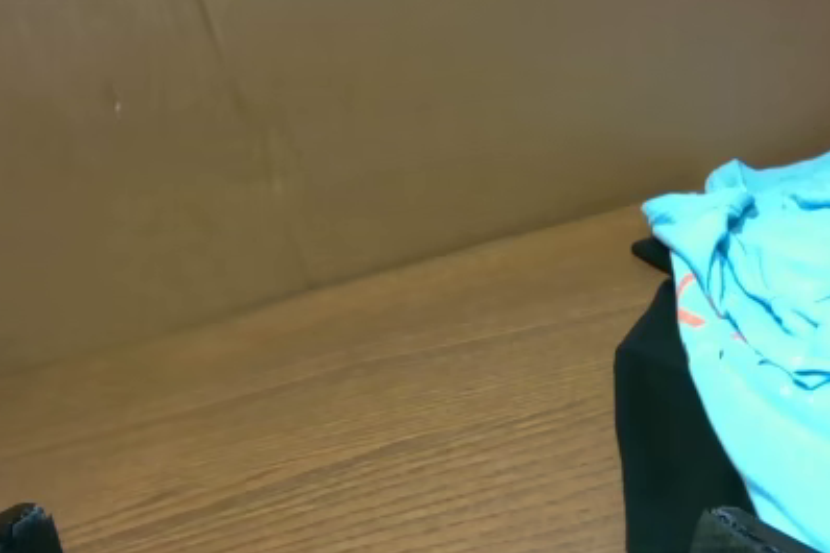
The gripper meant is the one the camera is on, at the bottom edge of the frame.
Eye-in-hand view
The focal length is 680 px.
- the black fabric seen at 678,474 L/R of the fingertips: right
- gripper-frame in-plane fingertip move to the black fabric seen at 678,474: 0.141 metres to the right, 0.135 metres down
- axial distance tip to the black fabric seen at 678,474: 0.180 metres
